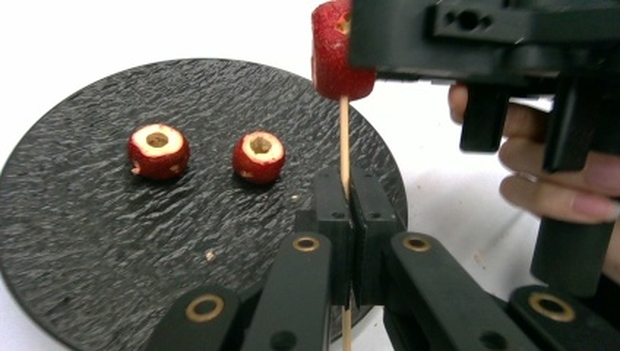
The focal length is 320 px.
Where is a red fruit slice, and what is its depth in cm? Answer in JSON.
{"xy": [259, 155], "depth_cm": 17.9}
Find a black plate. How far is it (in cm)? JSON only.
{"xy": [108, 233], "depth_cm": 14.8}
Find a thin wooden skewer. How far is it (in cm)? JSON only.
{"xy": [345, 163], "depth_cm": 9.8}
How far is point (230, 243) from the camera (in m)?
0.162
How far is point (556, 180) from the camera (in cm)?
13.7
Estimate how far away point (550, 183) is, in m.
0.139
